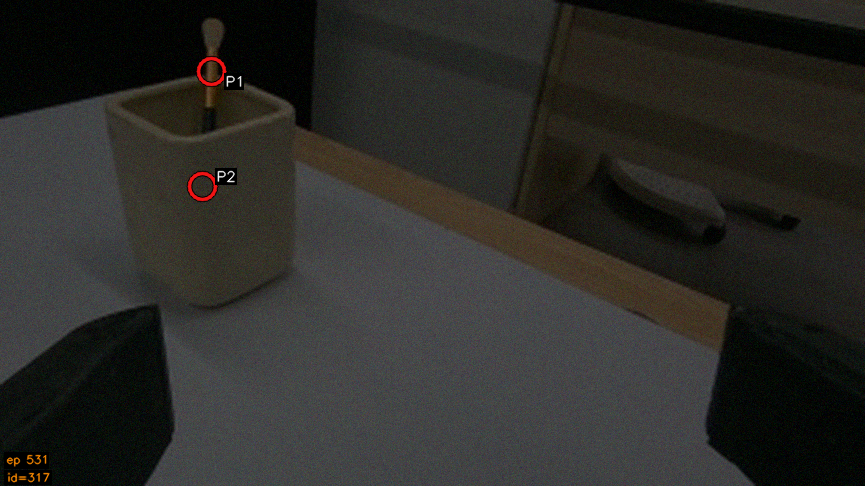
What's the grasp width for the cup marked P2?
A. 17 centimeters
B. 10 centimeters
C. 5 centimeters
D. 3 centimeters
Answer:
B
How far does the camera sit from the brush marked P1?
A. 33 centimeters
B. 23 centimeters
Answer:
A
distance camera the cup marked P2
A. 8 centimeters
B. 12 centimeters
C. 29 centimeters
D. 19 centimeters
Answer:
C
